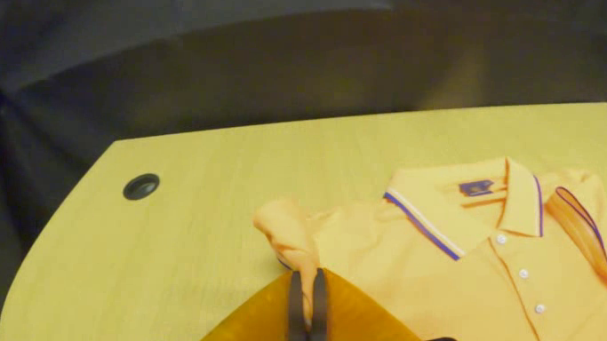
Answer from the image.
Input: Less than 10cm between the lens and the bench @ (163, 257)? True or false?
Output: False.
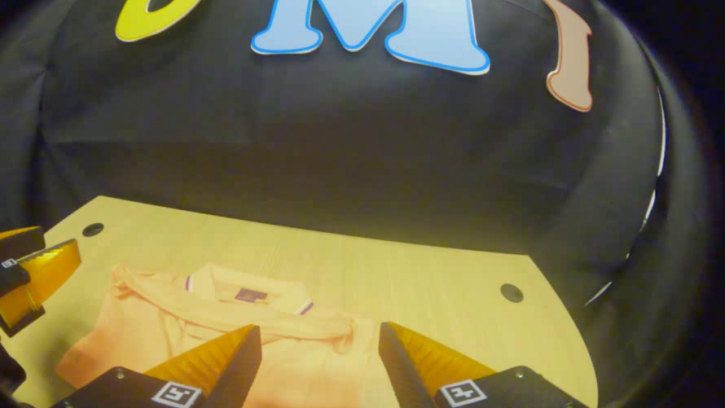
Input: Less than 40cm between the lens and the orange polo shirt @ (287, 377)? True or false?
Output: True.
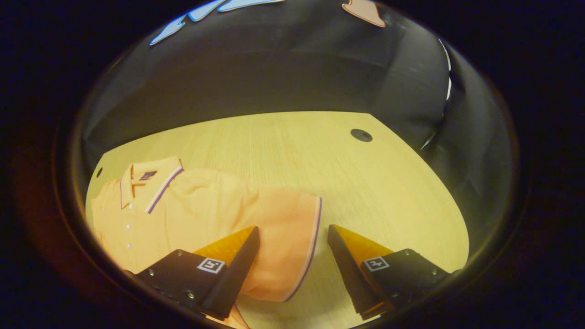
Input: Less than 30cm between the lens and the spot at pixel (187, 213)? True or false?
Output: True.
